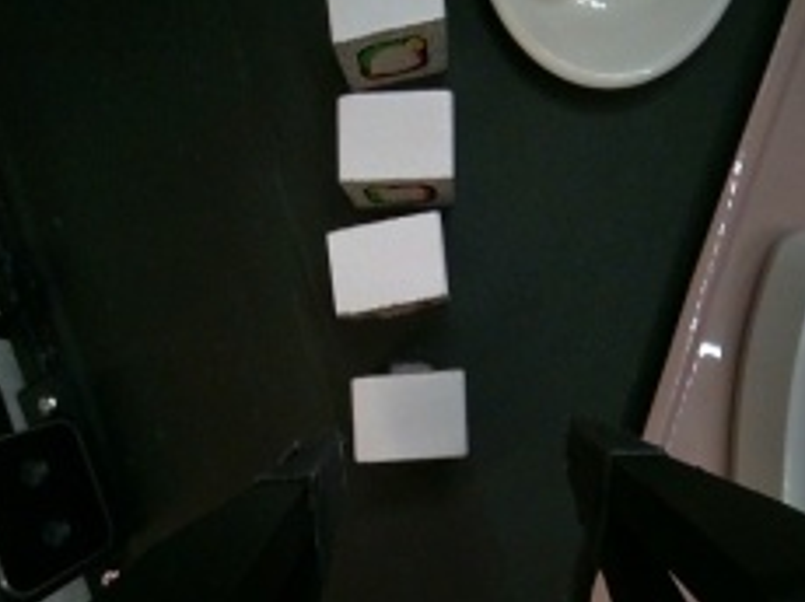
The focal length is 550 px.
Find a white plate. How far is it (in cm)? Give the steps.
Position in the image: (610, 12)
Edges: (498, 12), (722, 12)
Size in pixels = 722 - 498 = 224 px
True size ~ 8.2 cm
Depth = focal length * true size / size in pixels = 550 * 8.2 / 224 = 20.1 cm
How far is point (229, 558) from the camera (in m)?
0.086
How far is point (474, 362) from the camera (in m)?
0.216
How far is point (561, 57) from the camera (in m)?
0.208
